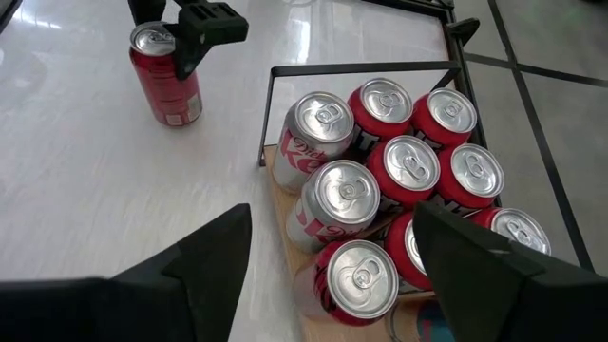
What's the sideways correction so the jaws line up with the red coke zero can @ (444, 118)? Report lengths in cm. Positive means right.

12.7

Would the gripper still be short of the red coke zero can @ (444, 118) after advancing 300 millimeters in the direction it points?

nope

